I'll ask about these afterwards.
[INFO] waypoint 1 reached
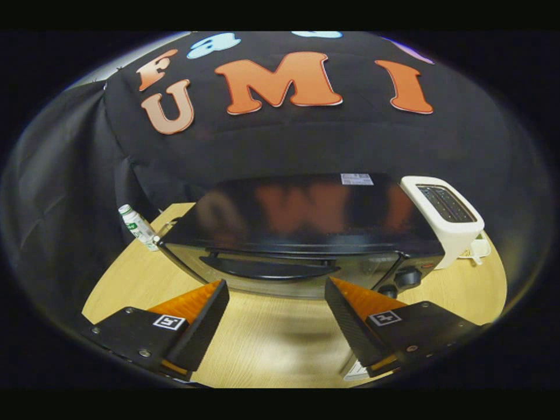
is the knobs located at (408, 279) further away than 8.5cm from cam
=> yes
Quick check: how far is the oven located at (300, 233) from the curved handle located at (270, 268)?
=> 5.4cm or so.
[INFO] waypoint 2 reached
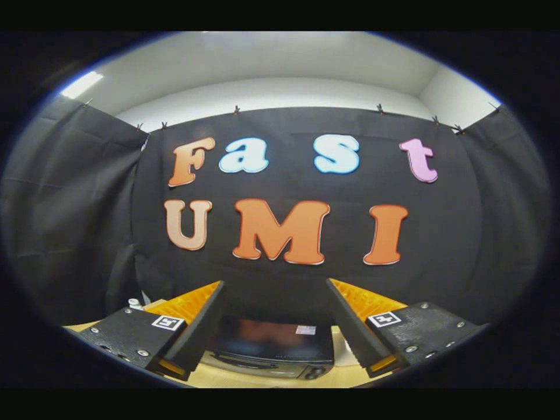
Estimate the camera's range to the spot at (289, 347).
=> Roughly 40.8cm from the viewpoint.
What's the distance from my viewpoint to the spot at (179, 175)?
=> I'd estimate 92.3cm.
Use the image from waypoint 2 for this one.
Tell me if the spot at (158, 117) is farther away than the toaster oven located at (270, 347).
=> yes
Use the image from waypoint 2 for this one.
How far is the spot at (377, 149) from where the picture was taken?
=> Depth: 73.2cm.
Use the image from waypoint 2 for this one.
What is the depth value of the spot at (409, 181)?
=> It's 68.1cm away.
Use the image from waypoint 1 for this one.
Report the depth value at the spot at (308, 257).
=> 17.7cm from the camera.
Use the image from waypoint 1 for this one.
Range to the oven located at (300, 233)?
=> 20.7cm.
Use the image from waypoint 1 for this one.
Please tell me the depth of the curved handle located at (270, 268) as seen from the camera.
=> Roughly 18.9cm from the viewpoint.
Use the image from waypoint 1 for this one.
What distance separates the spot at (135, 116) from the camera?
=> Its depth is about 62.2cm.
